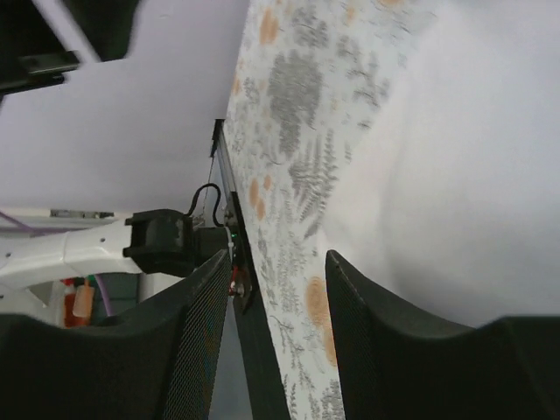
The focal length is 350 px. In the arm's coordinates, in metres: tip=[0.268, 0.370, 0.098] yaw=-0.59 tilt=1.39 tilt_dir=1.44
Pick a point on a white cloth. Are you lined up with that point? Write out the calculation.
White cloth: at (444, 207)
Spot straight below the gripper: (423, 262)
Offset right in the image ~ 0.018 m
Offset up in the image ~ 0.025 m
Image right, in the arm's axes = (cos(yaw), sin(yaw)) = (cos(-0.59), sin(-0.59)) = (0.831, -0.556)
Image up, in the arm's axes = (-sin(yaw), cos(yaw)) = (0.556, 0.831)
Move = offset right * image right + offset up * image up = 0.018 * (0.831, -0.556) + 0.025 * (0.556, 0.831) = (0.029, 0.011) m
Goal = tip + move = (0.268, 0.370) + (0.029, 0.011) = (0.297, 0.381) m
Length of the move = sqrt(0.029**2 + 0.011**2) = 0.031 m
Lined up (within 0.02 m)? 0.031 >= 0.02, so no
